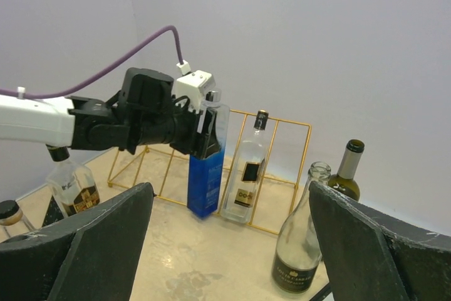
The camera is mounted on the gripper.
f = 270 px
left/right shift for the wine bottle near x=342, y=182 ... 8.0 inches to the right
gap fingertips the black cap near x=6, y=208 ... 15.1 inches
